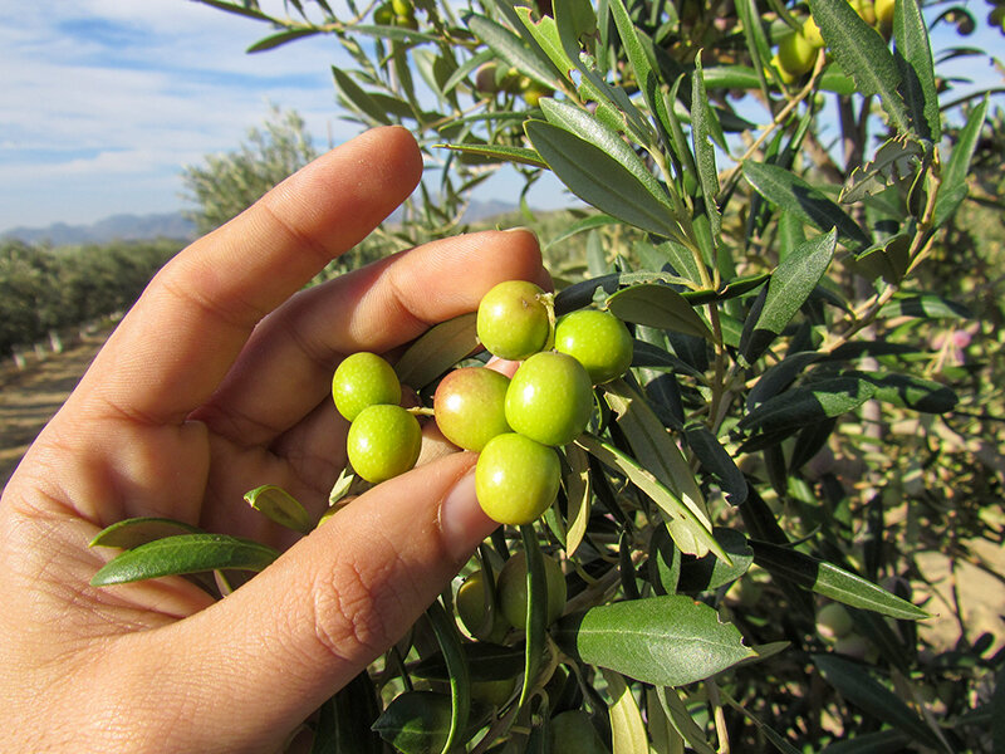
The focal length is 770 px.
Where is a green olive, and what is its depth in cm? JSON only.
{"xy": [516, 479], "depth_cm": 16.3}
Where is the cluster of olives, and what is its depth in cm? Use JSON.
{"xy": [493, 401], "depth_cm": 18.3}
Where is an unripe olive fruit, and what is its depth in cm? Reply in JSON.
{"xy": [549, 398], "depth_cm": 16.0}
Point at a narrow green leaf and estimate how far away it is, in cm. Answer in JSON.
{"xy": [653, 640], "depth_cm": 16.8}
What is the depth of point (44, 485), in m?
0.224
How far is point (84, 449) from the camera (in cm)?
23.9
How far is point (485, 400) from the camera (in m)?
0.182
